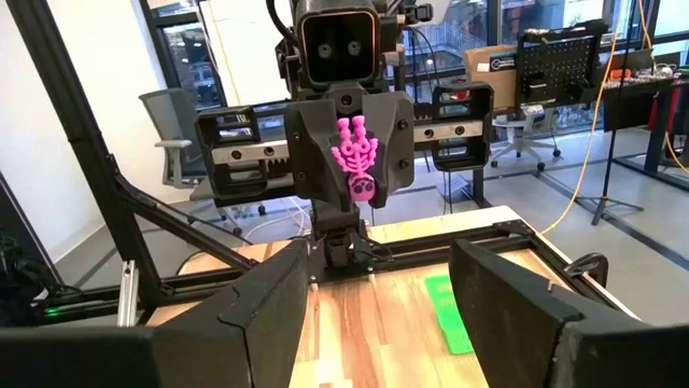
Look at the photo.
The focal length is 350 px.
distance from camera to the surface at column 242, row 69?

2.99m, roughly.

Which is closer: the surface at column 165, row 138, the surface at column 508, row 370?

Going with the surface at column 508, row 370.

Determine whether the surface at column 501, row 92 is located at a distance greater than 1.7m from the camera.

yes

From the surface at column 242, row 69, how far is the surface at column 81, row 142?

My estimate is 2.70m.

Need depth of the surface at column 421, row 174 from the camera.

Estimated at 3.38m.

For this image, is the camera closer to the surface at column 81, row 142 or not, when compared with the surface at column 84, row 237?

yes

